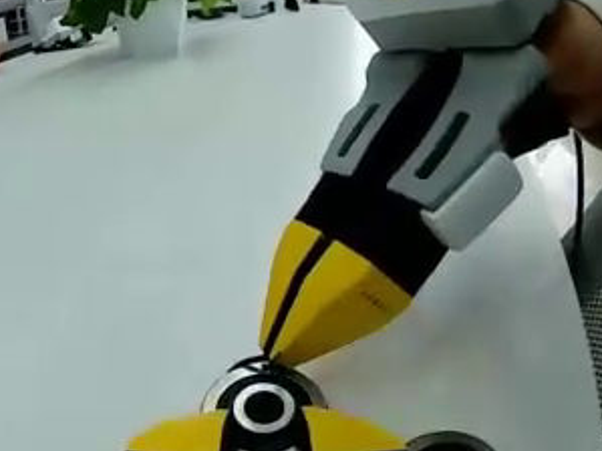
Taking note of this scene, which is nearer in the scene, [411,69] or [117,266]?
[411,69]

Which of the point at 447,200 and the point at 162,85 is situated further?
the point at 162,85

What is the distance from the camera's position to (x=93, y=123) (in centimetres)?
40.8

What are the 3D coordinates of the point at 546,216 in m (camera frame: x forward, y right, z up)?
(0.265, 0.174, 0.006)

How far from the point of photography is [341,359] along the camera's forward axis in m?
0.170

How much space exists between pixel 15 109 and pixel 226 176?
0.413 meters

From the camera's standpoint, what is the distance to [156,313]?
0.189 m

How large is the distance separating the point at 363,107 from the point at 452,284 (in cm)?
10.2

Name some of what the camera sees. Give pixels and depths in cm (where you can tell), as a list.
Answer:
- dark rubber ring [242,375]
- wheel [264,413]: 13.3 cm

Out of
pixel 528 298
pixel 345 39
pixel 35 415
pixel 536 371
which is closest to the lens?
pixel 35 415

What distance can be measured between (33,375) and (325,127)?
0.314 meters

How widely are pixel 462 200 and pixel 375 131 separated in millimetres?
52

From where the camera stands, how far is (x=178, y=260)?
0.726ft

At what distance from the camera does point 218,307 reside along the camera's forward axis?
0.194 metres

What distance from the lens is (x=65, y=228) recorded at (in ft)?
0.802

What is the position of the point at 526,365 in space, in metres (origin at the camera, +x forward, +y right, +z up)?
(0.163, 0.100, -0.062)

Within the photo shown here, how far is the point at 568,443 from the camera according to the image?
0.127 meters

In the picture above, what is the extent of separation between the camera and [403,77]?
0.157 meters
